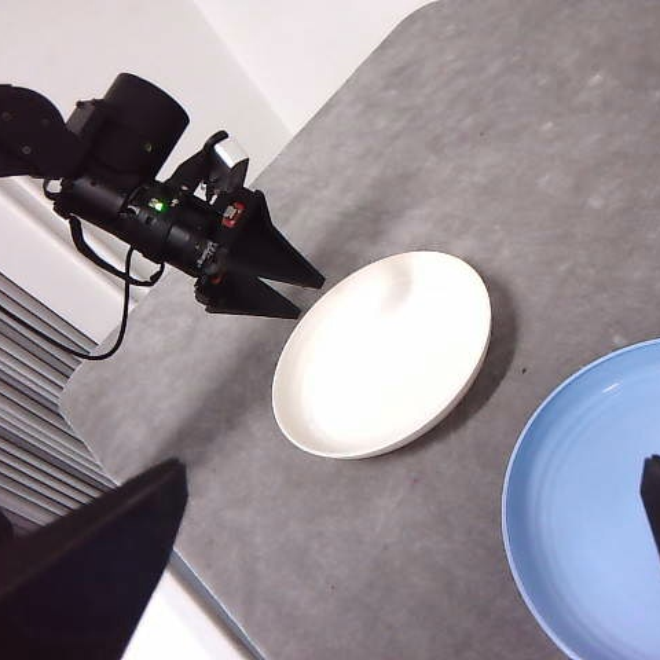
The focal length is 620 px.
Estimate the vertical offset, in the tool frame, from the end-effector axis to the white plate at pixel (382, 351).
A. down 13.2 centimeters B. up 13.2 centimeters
A
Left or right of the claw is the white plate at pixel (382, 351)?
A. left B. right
A
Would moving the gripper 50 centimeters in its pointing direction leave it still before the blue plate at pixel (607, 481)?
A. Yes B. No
B
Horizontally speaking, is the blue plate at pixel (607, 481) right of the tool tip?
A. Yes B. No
A
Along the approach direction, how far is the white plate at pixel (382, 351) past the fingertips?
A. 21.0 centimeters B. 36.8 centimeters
B
